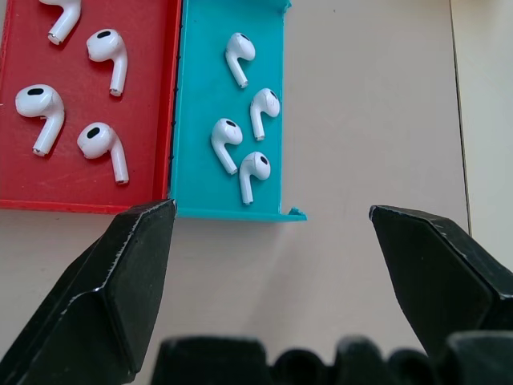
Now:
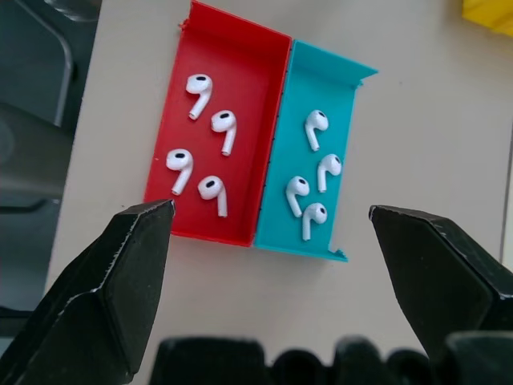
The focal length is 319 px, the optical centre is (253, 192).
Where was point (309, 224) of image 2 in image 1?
[248, 181]
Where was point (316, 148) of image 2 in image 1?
[244, 83]
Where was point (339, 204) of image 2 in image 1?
[284, 154]
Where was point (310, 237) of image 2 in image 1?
[253, 198]
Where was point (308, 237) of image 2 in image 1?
[250, 199]
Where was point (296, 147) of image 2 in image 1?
[217, 83]
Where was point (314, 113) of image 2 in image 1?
[236, 36]
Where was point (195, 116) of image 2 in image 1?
[58, 39]
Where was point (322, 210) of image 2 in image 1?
[263, 160]
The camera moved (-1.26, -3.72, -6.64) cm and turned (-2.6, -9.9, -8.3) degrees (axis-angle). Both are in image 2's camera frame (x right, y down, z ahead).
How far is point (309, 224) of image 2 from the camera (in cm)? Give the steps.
Match in image 1: (248, 181)
Lens distortion: small
Without the rotation = (248, 181) rotated by (2.6, 9.9, 8.3) degrees = (306, 170)
Shift in y = 170 − 224 = -54 px
Pixels from centre = 170 − 192 = -22 px
Depth = (focal length × move down − pixels from centre × move ahead) ÷ shift = (319 × (-3.72) − (-22) × (-6.64)) ÷ (-54) = (-1186.68 − 146.08) ÷ (-54) = -1332.76 ÷ (-54) = 24.7 cm
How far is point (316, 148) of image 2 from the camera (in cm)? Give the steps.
Match in image 1: (244, 83)
Lens distortion: small
Without the rotation = (244, 83) rotated by (2.6, 9.9, 8.3) degrees = (317, 69)
Shift in y = 69 − 148 = -79 px
Pixels from centre = 69 − 192 = -123 px
Depth = (focal length × move down − pixels from centre × move ahead) ÷ shift = (319 × (-3.72) − (-123) × (-6.64)) ÷ (-79) = (-1186.68 − 816.72) ÷ (-79) = -2003.4 ÷ (-79) = 25.4 cm
